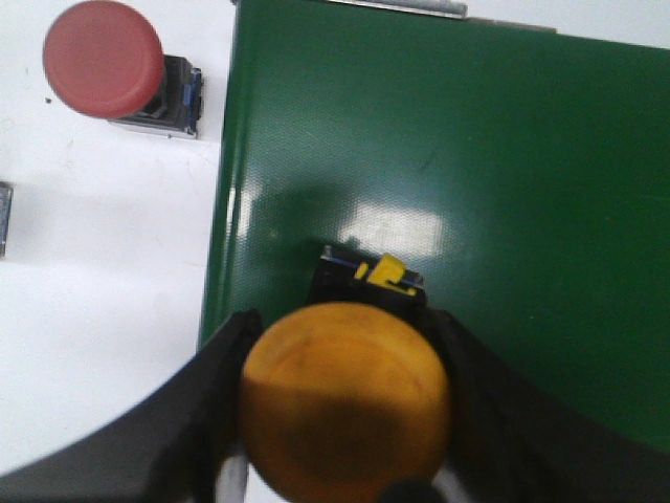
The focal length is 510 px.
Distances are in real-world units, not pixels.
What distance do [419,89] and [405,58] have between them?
0.038ft

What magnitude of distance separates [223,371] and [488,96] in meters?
0.139

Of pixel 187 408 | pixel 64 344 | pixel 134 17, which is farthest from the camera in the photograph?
pixel 64 344

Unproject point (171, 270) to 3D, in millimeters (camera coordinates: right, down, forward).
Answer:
(-78, 19, 244)

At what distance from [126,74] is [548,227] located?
153 mm

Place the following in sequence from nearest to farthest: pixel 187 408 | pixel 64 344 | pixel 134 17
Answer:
pixel 187 408
pixel 134 17
pixel 64 344

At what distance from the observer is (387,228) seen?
0.181m

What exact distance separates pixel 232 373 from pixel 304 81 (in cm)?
11.9

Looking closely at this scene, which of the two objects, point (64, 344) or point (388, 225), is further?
point (64, 344)

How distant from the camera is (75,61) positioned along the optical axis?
170 millimetres

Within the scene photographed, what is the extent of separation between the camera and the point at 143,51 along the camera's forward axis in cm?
17.1

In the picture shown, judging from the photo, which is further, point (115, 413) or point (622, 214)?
point (115, 413)

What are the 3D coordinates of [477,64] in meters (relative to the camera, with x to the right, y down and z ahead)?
(0.049, -0.058, 0.181)

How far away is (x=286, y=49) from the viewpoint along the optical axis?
177 millimetres

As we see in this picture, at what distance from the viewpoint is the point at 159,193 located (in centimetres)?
24.4

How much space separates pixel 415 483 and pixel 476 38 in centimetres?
15.9

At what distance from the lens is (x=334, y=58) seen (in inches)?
7.02

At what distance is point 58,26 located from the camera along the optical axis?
0.559 feet

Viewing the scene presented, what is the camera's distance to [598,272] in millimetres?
185

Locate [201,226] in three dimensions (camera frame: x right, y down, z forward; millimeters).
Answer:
(-64, -2, 245)

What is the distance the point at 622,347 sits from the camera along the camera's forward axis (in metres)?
0.185

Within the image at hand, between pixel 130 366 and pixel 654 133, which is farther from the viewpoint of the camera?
pixel 130 366

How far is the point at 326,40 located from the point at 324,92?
0.058ft
